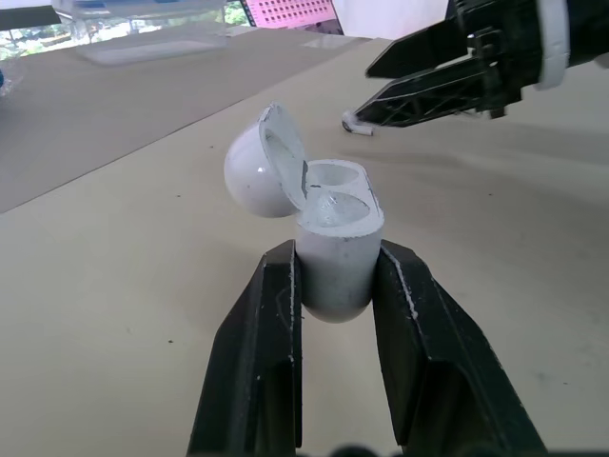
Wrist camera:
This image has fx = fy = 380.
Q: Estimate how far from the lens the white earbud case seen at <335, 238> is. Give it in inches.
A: About 2.9 inches.
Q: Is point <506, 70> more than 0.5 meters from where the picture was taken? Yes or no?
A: No
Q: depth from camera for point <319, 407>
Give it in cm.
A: Close to 7.8 centimeters.
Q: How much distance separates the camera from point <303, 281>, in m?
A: Maybe 0.085 meters.
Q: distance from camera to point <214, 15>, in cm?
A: Somewhere near 50.0 centimeters.
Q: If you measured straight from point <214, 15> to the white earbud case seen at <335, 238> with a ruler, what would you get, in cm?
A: approx 52.8 centimeters
